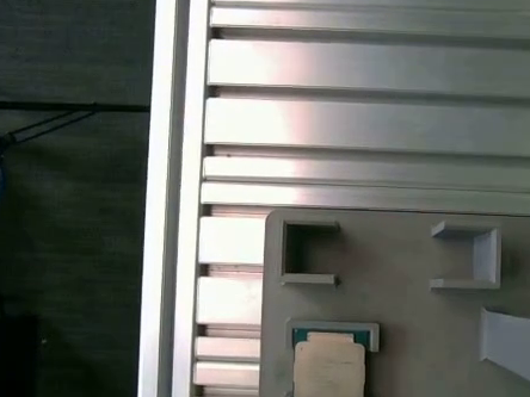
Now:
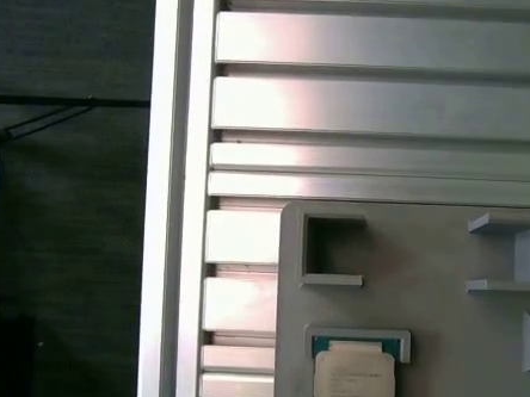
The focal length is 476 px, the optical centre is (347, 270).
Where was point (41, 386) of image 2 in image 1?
[44, 383]
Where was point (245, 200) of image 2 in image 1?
[235, 208]
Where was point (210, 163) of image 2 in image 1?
[203, 175]
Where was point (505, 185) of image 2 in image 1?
[466, 194]
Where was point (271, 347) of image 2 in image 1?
[257, 338]
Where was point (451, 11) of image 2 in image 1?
[419, 38]
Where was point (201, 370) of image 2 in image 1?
[195, 359]
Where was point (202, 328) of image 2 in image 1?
[196, 322]
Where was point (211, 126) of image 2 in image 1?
[204, 142]
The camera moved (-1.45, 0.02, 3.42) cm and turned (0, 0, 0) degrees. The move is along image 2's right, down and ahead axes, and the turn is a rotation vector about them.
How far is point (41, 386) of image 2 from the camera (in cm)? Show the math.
Same point in image 1: (44, 383)
Lens distortion: small
Without the rotation = (44, 383) rotated by (0, 0, 0) degrees = (44, 383)
Shift in x = 44 - 41 = 3 px, too small to triangulate
Depth by eye ~ 111.0 cm
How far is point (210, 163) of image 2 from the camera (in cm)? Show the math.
Same point in image 1: (203, 175)
Lens distortion: small
Without the rotation = (203, 175) rotated by (0, 0, 0) degrees = (203, 175)
Shift in y = 175 - 163 = 12 px
Pixels from centre = 175 - 270 = -95 px
Depth = (focal length * move down - pixels from centre * move ahead) / shift = (476 * 0.02 - (-95) * 3.42) / 12 = (9.52 - (-324.9)) / 12 = 334.42 / 12 = 27.9 cm
